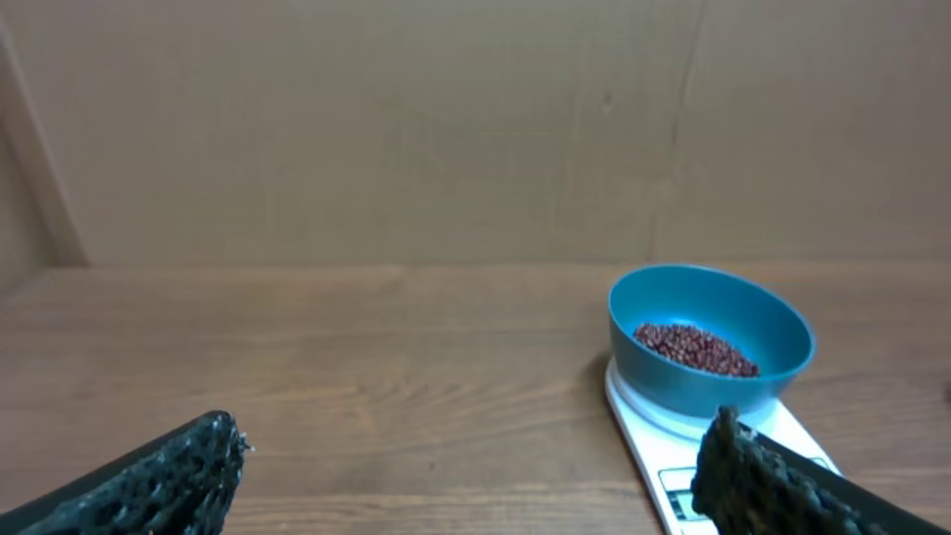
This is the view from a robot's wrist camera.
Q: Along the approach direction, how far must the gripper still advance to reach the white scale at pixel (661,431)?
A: 23.6 centimetres.
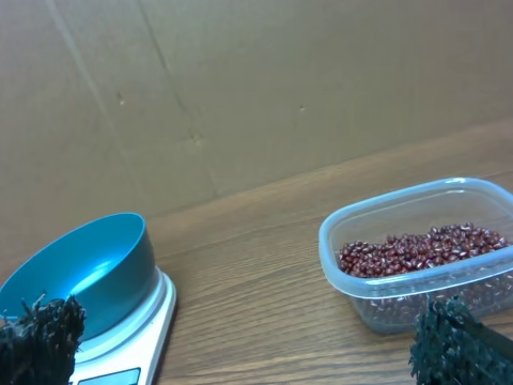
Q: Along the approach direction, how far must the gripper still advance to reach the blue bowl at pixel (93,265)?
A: 29.8 centimetres.
